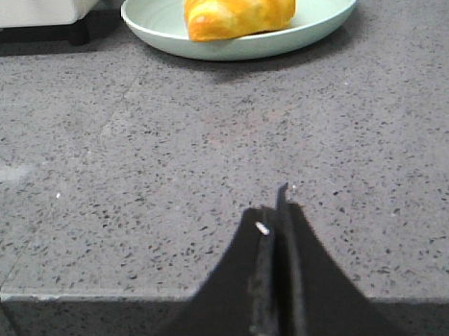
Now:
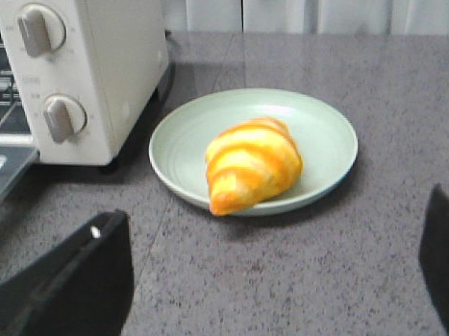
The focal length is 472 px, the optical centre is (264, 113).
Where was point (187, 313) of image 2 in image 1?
[165, 139]
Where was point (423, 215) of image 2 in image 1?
[439, 49]
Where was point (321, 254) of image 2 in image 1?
[322, 86]
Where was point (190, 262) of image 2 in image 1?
[170, 101]
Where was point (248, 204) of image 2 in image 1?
[233, 33]
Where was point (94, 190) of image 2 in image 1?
[63, 58]
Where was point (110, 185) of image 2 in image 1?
[81, 53]
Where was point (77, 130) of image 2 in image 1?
out of view
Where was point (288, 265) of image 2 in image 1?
[284, 96]
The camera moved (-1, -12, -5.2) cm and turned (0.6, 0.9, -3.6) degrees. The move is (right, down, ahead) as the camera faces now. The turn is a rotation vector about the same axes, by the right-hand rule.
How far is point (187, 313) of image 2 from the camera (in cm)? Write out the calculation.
In image 1: (165, 139)
Lens distortion: small
Without the rotation = (165, 139) rotated by (-0.6, -0.9, 3.6) degrees = (156, 138)
Parallax in y = 138 - 313 = -175 px
Pixels from centre = 138 - 113 = 25 px
Depth = (focal length × move down - pixels from centre × move ahead) / parallax = (472 × (-12) - 25 × (-5.2)) / (-175) = (-5664 - (-130)) / (-175) = -5534 / (-175) = 31.6 cm
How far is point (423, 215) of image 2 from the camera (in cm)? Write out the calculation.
In image 1: (439, 49)
Lens distortion: small
Without the rotation = (439, 49) rotated by (-0.6, -0.9, 3.6) degrees = (434, 65)
Parallax in y = 65 - 215 = -150 px
Pixels from centre = 65 - 113 = -48 px
Depth = (focal length × move down - pixels from centre × move ahead) / parallax = (472 × (-12) - (-48) × (-5.2)) / (-150) = (-5664 - 249.6) / (-150) = -5913.6 / (-150) = 39.4 cm
